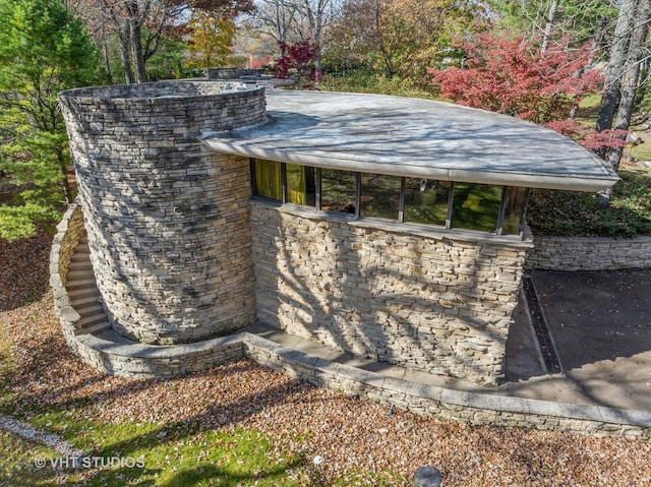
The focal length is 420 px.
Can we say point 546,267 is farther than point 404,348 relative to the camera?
Yes

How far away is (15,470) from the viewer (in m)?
6.95

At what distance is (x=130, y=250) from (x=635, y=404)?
9572 millimetres

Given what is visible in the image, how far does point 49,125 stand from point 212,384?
10369 millimetres

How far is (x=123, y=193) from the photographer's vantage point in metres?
7.89

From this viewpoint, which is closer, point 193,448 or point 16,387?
point 193,448

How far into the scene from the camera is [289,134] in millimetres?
7871

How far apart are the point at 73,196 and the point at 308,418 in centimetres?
1317

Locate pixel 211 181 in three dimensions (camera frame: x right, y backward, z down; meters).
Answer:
(-2.15, -7.92, -1.17)

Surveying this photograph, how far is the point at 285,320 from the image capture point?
9.23 metres

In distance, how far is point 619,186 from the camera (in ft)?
47.3

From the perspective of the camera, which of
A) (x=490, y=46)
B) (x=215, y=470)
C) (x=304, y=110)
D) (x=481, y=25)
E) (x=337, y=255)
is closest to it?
(x=215, y=470)

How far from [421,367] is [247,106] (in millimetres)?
6065

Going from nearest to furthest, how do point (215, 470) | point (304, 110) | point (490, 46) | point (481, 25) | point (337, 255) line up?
point (215, 470)
point (337, 255)
point (304, 110)
point (490, 46)
point (481, 25)

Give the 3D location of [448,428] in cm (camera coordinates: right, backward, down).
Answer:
(202, -695, 305)

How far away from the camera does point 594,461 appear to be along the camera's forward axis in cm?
625

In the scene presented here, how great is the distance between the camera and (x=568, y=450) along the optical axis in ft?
21.1

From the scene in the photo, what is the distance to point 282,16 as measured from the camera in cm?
3441

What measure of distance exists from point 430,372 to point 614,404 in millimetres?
3065

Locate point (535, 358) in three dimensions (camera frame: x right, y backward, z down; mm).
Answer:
(4125, -8273, 2257)

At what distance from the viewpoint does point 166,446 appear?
7.00 m

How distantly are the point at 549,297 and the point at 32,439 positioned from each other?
11307 mm

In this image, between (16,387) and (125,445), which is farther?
(16,387)
